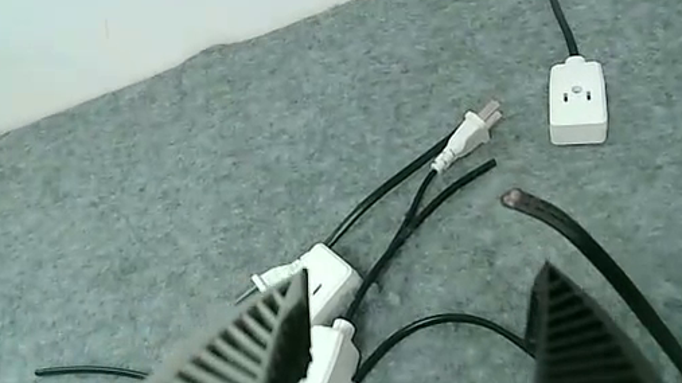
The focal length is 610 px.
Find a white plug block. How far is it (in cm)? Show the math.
Position in the image: (576, 83)
Endpoints: (549, 100), (605, 100)
Size in the image = 605 - 549 = 56 px
Real size ≈ 2.9 cm
Distance from the camera = focal length × real size / size in the image = 610 × 2.9 / 56 = 31.6 cm
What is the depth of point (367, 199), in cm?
35.0
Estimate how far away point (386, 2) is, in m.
0.478
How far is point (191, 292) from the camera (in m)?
0.353
